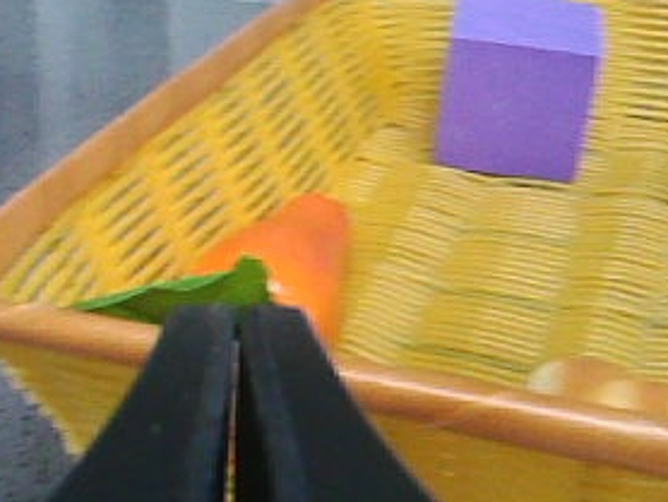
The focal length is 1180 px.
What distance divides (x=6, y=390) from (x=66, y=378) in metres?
0.119

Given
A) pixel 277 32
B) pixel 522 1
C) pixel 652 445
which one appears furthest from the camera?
pixel 522 1

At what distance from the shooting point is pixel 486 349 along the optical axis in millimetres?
379

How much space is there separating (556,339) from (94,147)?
0.160m

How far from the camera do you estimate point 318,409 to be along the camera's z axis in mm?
93

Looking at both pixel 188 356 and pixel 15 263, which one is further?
pixel 15 263

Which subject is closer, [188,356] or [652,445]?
[188,356]

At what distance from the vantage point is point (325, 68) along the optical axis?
1.659ft

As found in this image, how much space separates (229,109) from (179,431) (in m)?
0.328

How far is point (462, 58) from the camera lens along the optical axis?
18.75 inches

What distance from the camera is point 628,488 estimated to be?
233 mm

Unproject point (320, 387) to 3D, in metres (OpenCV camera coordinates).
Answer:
(-0.001, 0.011, 0.096)

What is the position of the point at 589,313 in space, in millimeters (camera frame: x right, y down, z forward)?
(84, 20, 405)

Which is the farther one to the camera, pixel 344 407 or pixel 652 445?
pixel 652 445

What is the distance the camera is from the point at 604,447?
0.723ft

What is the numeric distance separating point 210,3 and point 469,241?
0.393 meters

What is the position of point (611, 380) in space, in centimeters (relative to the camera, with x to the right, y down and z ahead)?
(6.7, 3.1, 30.2)

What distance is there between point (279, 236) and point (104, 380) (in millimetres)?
113

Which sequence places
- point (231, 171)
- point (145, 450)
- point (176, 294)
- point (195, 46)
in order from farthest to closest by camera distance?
point (195, 46) → point (231, 171) → point (176, 294) → point (145, 450)

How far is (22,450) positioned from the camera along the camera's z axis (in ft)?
1.100

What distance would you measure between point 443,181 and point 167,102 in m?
0.157

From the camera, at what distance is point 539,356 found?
37.8 cm

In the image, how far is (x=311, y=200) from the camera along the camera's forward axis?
0.410m
